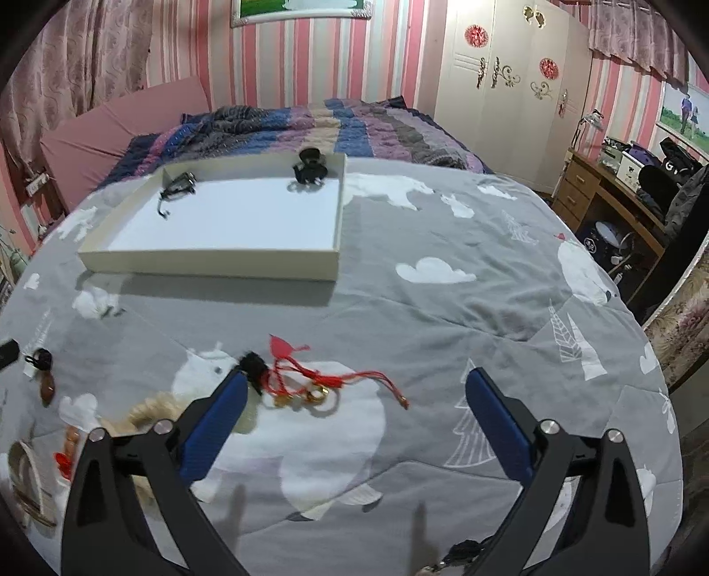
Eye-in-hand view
<question>Depth to the tray at (x=212, y=262), please. Measure in m.</question>
<answer>about 0.218 meters</answer>
<question>Could you estimate how far the white wardrobe at (x=505, y=79) is from the camera in m?</question>
<answer>about 1.519 meters</answer>
<question>Point (x=278, y=433) and point (x=408, y=84): which one is nearer to the camera?</question>
<answer>point (x=278, y=433)</answer>
